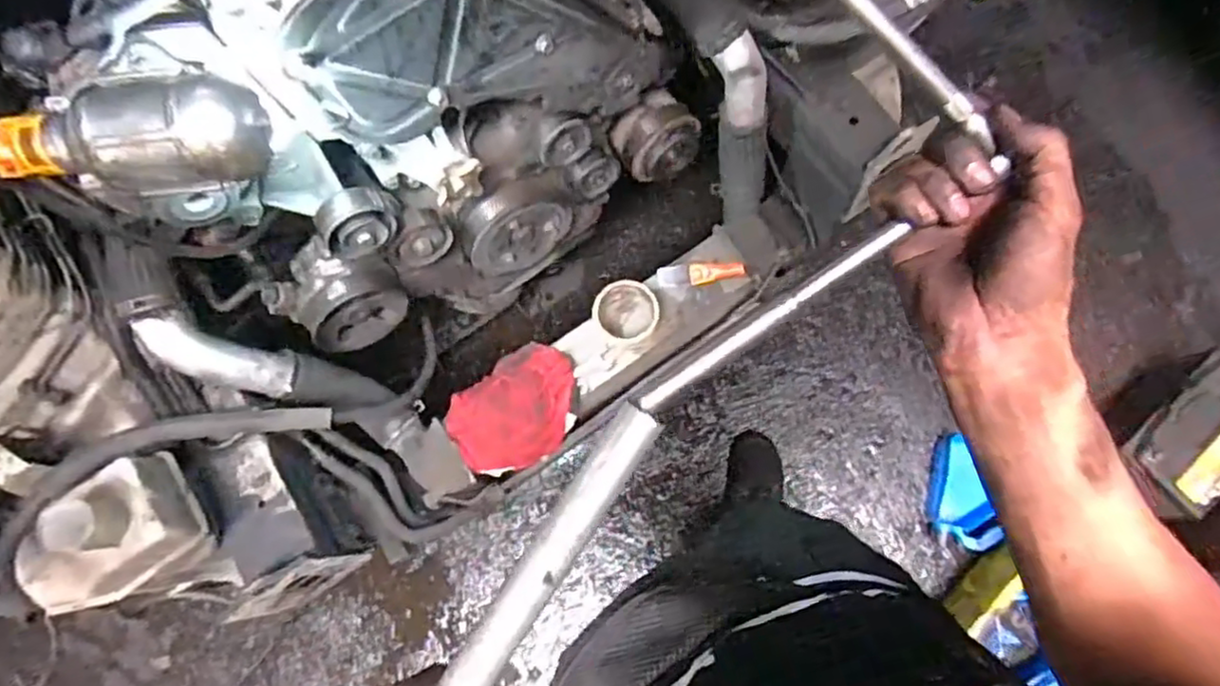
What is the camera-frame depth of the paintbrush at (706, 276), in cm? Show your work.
Edges: (654, 279), (746, 269)
Actual span parallel to the image plane ≈ 13.5 cm
Span in the image = sqrt((746 - 654)^2 + (279 - 269)^2) = 93 px
Focal length ≈ 680 px
Distance = focal length * actual span / span in the image = 680 * 13.5 / 93 = 98.7 cm
